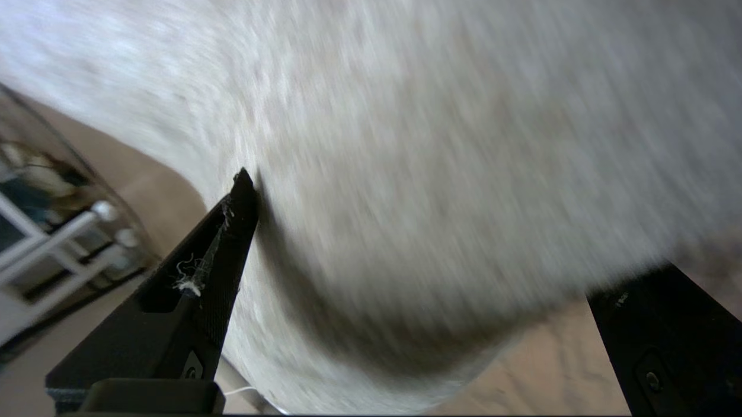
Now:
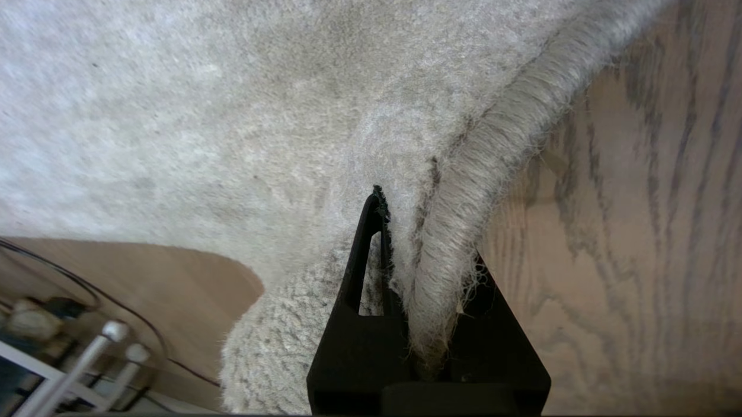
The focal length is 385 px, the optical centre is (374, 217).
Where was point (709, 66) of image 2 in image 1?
out of view
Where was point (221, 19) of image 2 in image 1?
out of view
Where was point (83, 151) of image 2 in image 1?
[28, 9]
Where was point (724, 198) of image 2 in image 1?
out of view
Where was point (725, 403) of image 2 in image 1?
out of view
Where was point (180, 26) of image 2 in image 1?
out of view
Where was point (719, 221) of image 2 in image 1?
out of view
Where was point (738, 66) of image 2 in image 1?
out of view
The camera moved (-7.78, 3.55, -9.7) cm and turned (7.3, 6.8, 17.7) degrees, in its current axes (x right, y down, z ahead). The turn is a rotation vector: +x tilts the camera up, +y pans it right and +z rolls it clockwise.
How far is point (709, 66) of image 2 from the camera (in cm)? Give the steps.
In image 1: out of view, so can't triangulate
Depth ≈ 19.4 cm
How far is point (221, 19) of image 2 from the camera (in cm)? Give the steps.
In image 1: out of view, so can't triangulate
Depth ≈ 25.4 cm
